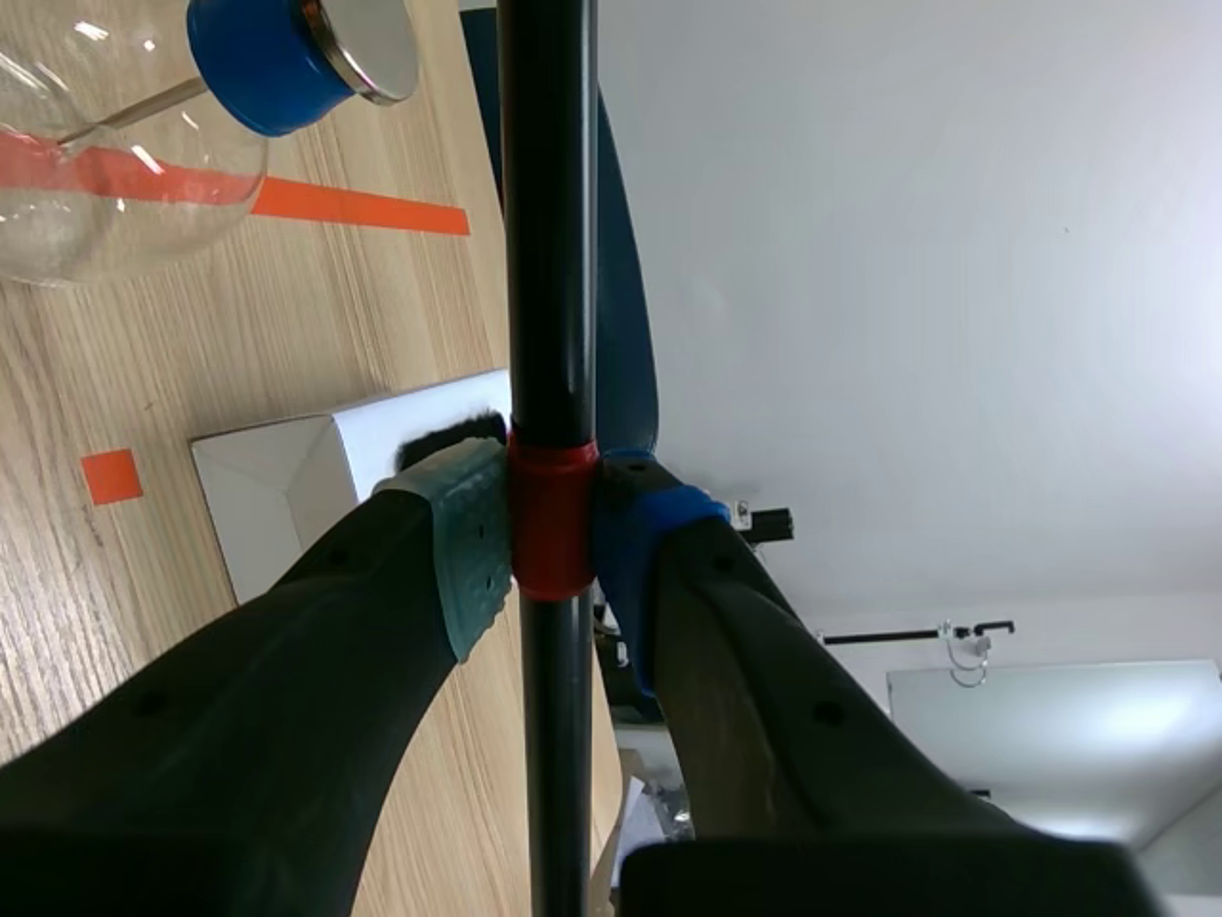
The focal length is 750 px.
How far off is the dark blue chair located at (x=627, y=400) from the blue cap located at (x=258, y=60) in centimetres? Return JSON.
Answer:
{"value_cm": 51.9}
